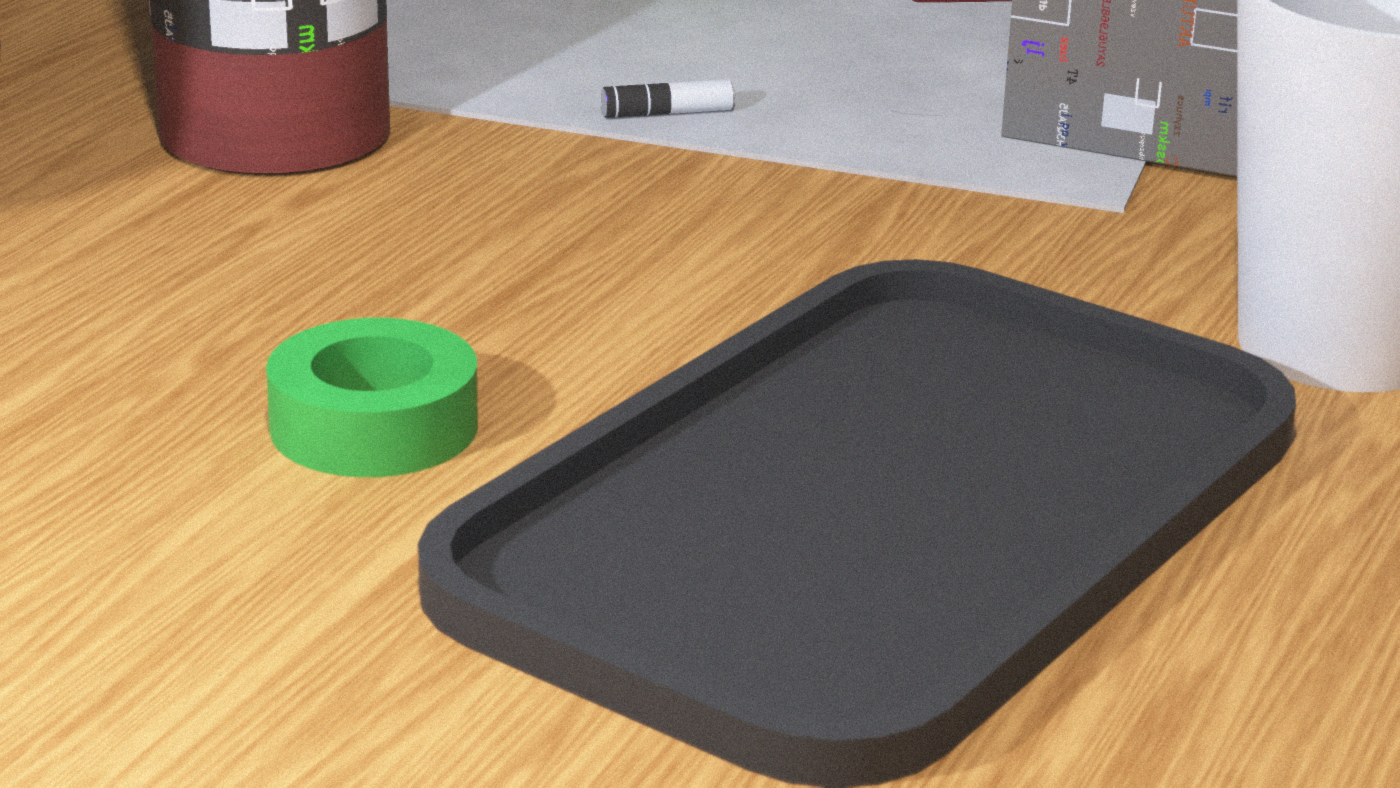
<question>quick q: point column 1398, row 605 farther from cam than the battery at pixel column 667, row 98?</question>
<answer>No.</answer>
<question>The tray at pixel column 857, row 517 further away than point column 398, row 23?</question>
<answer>No.</answer>
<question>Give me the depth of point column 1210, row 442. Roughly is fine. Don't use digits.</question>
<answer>Seventy-two centimetres.</answer>
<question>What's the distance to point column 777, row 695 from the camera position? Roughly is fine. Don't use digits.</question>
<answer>Sixty centimetres.</answer>
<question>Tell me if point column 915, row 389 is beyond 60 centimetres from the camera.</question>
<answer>Yes.</answer>
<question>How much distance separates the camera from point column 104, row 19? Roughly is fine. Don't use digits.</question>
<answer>Ninety-nine centimetres.</answer>
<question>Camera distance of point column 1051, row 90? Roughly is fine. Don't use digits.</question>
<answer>Eighty-nine centimetres.</answer>
